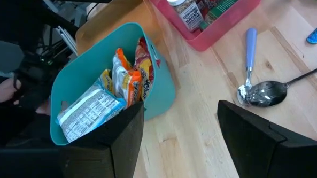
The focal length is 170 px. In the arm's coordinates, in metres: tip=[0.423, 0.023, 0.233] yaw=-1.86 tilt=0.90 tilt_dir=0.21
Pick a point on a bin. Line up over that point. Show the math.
Bin: pixel (157, 87)
Going straight down, the gripper lands at: (246, 137)
Error right in the image ~ -0.111 m
Error up in the image ~ 0.078 m
Image right, in the arm's axes = (cos(yaw), sin(yaw)) = (cos(-1.86), sin(-1.86)) = (-0.285, -0.958)
Image up, in the arm's axes = (-sin(yaw), cos(yaw)) = (0.958, -0.285)
Move = error right * image right + error up * image up = -0.111 * (-0.285, -0.958) + 0.078 * (0.958, -0.285) = (0.106, 0.084) m
New position = tip + move = (0.423, 0.023) + (0.106, 0.084) = (0.529, 0.107) m
Length of the move = sqrt(0.106**2 + 0.084**2) = 0.135 m
Lined up already (within 0.02 m)? 0.135 >= 0.02, so no
